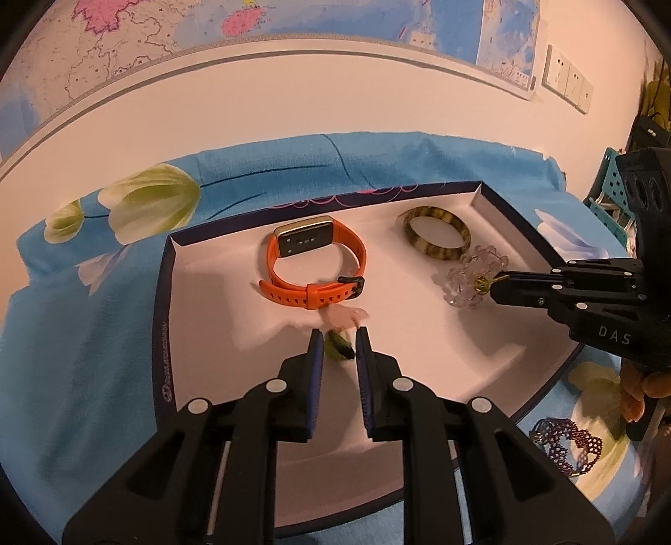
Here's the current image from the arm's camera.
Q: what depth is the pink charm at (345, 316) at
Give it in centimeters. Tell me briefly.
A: The pink charm at (345, 316) appears at a camera distance of 15.0 cm.
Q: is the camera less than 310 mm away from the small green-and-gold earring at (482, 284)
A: Yes
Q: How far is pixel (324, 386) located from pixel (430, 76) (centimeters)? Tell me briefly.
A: The 3D distance between pixel (324, 386) and pixel (430, 76) comes to 32.6 cm.
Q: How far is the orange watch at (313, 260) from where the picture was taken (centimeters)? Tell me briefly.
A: The z-distance from the camera to the orange watch at (313, 260) is 18.3 cm.
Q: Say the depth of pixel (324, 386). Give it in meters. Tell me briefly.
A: The camera is separated from pixel (324, 386) by 0.126 m.
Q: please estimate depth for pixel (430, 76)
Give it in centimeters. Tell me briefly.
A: The camera sees pixel (430, 76) at a depth of 22.5 cm.
